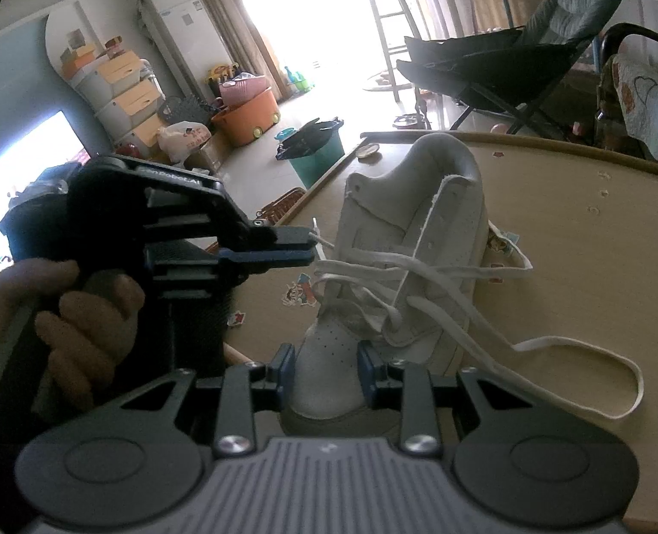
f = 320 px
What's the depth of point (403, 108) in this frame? Somewhere near 1.78 m.
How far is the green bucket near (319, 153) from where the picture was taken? About 1.12 m.
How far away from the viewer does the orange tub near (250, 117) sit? Depth: 2.19 m.
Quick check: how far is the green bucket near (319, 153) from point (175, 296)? Roughly 1.03 m in a straight line.
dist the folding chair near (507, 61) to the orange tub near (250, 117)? Best guess: 1.98 m.
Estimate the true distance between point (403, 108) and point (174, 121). 1.73 m
